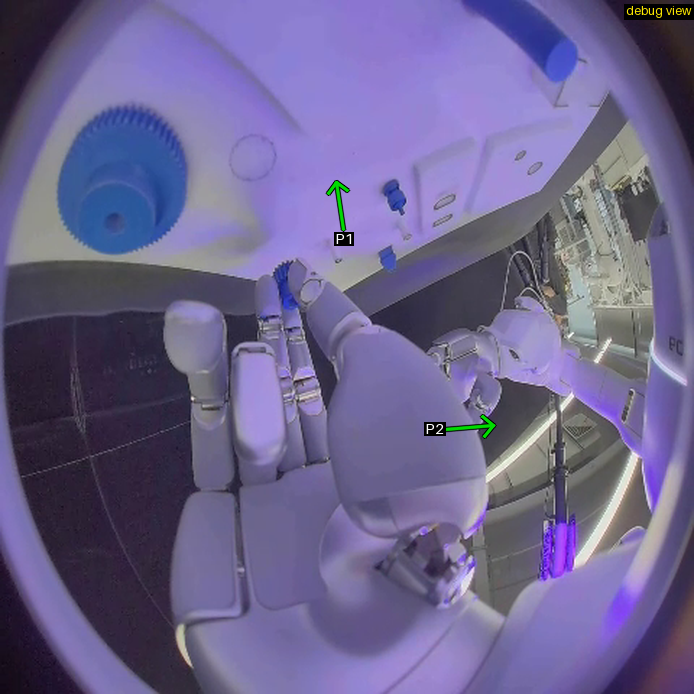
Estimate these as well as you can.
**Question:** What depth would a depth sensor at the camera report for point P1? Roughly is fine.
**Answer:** Approx. 11 centimetres.

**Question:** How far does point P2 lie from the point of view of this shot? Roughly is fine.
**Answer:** Approx. 99 centimetres.

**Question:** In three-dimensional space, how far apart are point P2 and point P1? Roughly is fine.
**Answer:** Approx. 141 centimetres.

